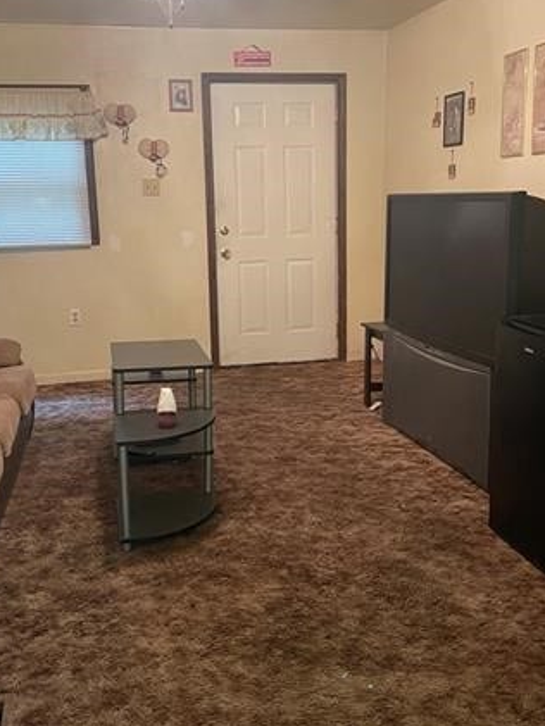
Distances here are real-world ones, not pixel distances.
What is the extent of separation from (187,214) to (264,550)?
10.3 feet

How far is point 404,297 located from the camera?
13.0 feet

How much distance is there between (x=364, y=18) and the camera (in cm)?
491

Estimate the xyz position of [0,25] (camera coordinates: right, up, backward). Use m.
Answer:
(-1.78, 2.21, -4.73)

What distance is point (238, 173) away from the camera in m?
5.35

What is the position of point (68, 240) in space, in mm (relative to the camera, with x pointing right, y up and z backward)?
(-1439, 863, -5166)

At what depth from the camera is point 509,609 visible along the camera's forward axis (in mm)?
2424

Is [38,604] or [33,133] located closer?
[38,604]

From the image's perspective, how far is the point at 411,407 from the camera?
13.0 ft

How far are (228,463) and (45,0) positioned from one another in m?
2.86

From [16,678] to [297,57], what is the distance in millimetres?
4496

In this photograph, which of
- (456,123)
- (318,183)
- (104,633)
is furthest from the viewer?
(318,183)

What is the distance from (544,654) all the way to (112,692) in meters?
1.22

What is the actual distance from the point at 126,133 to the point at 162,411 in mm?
2855

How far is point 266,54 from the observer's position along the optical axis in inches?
204

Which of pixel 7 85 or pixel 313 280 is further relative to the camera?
pixel 313 280

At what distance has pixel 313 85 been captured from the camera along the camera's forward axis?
5353mm

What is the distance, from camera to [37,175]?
5.02m

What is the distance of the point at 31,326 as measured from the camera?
521 centimetres

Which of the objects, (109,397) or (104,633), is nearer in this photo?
(104,633)

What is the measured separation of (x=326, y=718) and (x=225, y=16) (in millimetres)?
4220

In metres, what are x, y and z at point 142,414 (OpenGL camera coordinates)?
(-0.55, -0.22, -3.11)

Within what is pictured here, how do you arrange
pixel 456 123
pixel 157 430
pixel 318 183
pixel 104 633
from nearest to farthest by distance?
pixel 104 633 < pixel 157 430 < pixel 456 123 < pixel 318 183
